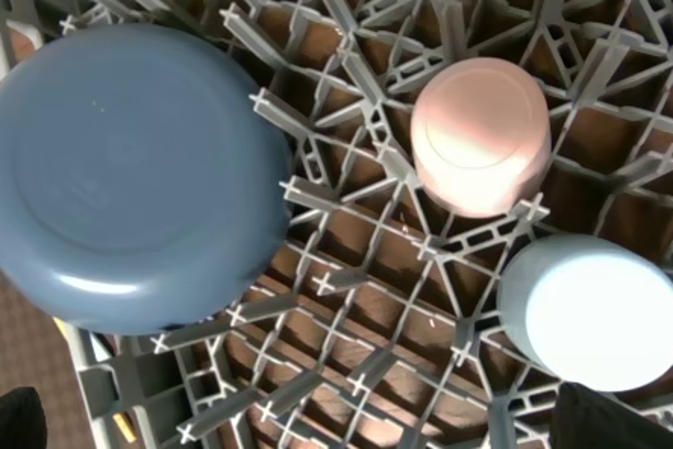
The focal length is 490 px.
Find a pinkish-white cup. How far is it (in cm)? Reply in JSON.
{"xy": [479, 125], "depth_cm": 21.0}
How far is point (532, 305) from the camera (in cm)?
20.3
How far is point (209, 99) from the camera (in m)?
0.281
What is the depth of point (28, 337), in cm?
43.4
